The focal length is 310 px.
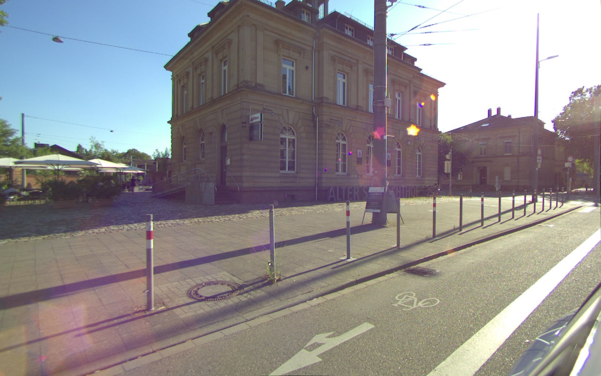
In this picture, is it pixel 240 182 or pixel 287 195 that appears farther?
pixel 287 195

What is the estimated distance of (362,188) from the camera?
68.9ft

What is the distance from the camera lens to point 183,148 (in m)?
24.2

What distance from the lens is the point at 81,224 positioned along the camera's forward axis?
974 cm

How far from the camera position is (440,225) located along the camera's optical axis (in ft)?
33.6

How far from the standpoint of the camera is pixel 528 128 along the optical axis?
46418 mm

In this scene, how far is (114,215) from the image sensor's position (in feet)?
38.4

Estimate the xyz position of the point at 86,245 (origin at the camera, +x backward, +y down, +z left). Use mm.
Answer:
(-6818, 1292, 4604)

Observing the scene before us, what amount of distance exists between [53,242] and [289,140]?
16.7 m

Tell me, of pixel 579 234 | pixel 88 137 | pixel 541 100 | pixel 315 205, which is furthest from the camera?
pixel 88 137

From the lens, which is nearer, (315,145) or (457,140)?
(315,145)

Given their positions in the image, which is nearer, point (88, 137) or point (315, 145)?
point (315, 145)

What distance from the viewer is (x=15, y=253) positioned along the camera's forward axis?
6.27 m

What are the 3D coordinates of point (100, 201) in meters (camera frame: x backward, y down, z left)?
(-17.28, 0.89, 10.93)

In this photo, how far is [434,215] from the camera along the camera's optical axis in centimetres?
1287

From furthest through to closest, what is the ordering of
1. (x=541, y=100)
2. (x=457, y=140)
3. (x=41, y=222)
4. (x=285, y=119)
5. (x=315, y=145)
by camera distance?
(x=457, y=140)
(x=541, y=100)
(x=315, y=145)
(x=285, y=119)
(x=41, y=222)

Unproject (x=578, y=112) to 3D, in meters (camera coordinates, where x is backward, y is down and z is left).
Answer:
(-49.96, -11.06, -45.42)

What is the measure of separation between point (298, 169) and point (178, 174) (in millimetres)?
10751

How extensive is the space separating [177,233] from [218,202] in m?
7.15

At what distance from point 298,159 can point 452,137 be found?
39.5m

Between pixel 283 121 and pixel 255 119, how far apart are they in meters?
2.34

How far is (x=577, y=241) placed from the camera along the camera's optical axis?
8.17m

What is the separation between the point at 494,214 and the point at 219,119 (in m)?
14.8
